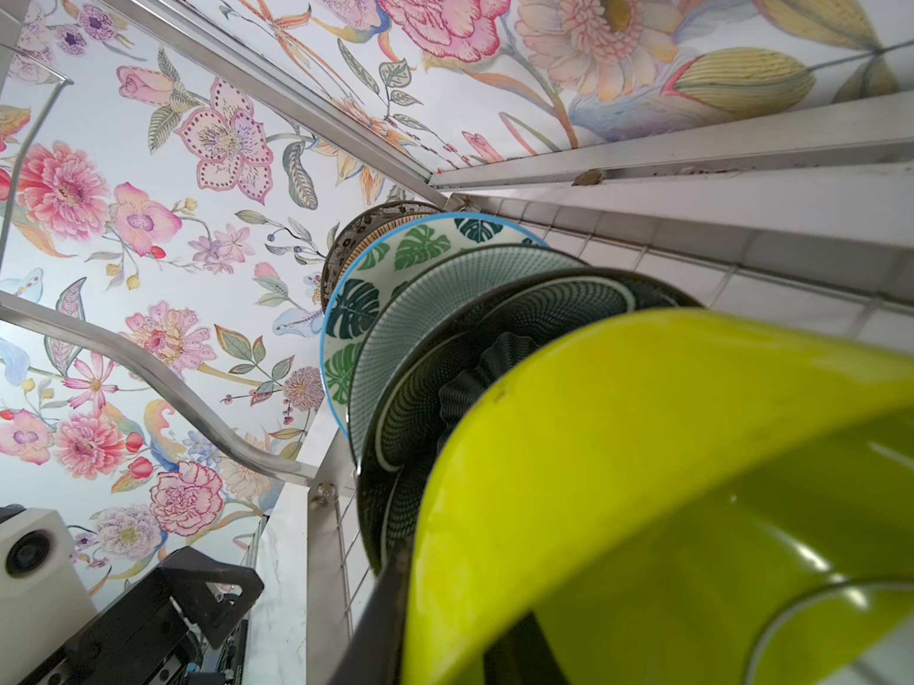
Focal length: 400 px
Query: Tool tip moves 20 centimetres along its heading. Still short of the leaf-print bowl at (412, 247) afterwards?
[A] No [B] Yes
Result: A
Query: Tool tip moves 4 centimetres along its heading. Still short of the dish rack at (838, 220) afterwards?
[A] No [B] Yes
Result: B
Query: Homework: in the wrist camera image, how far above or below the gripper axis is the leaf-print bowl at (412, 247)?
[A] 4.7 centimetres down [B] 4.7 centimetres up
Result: B
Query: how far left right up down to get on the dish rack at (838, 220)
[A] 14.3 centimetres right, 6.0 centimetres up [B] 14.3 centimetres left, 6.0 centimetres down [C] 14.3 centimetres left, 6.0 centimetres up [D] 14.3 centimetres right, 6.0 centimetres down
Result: A
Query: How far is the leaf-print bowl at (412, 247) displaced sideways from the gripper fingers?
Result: 1.5 centimetres left.
